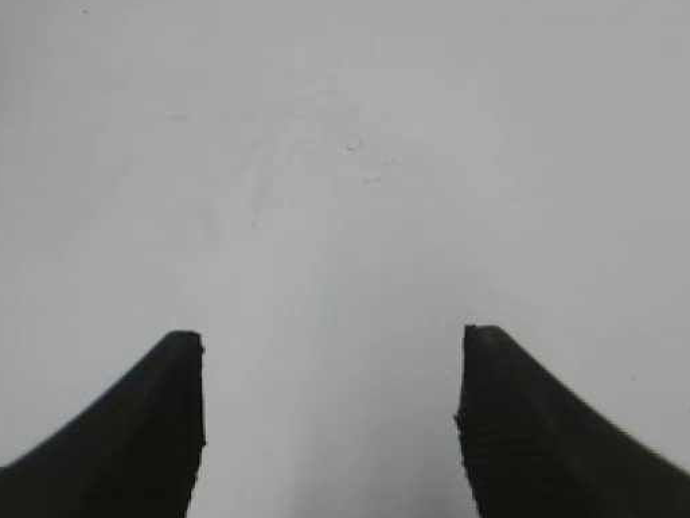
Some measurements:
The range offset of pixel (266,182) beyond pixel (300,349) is 7 cm.
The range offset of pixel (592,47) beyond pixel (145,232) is 13 cm.
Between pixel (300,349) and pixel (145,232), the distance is 13 cm.
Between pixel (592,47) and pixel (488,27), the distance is 9 cm.
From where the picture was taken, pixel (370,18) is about 57 cm away.
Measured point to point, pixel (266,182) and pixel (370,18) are 21 cm apart.
